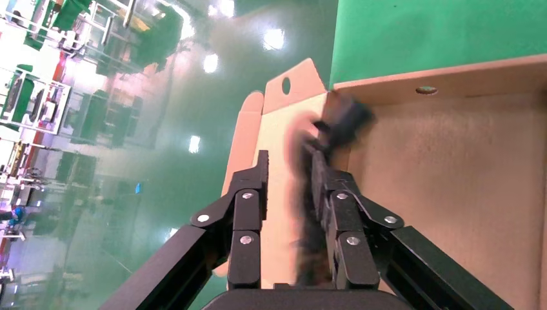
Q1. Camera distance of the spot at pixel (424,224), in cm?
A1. 26.1

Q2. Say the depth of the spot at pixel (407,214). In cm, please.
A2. 27.3

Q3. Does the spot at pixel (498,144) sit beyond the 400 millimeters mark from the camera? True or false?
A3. False.

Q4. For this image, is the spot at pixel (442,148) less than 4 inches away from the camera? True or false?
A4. False.

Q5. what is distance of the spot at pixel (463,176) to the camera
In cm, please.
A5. 24.9

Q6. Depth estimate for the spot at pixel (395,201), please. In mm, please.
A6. 283

